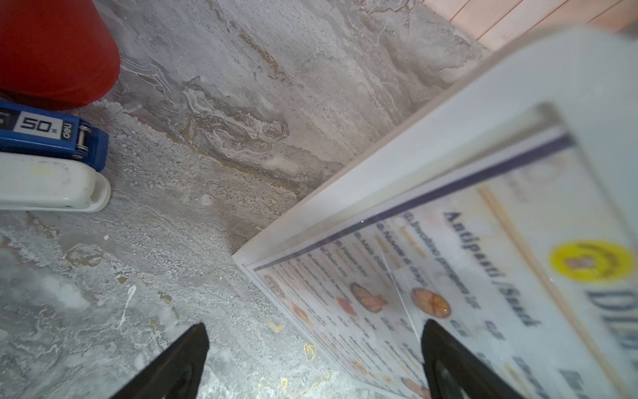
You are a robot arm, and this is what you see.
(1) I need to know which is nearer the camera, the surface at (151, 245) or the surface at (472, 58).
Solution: The surface at (151, 245)
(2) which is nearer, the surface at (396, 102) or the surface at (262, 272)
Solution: The surface at (262, 272)
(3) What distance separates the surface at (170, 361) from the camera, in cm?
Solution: Approximately 7.2 cm
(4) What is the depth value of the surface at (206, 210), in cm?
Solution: Approximately 20.3 cm
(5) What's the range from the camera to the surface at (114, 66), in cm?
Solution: Approximately 18.6 cm
